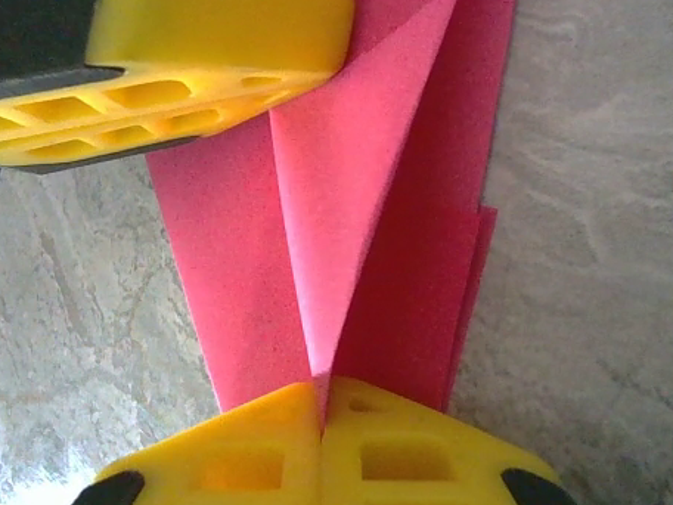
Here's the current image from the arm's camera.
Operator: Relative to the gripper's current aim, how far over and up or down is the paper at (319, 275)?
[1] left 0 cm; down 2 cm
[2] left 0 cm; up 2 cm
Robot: 2
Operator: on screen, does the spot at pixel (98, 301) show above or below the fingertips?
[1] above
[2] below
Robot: 1
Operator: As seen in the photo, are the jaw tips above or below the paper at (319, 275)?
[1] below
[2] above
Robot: 1
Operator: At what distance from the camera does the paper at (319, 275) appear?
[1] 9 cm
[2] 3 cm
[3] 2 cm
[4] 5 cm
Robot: 1
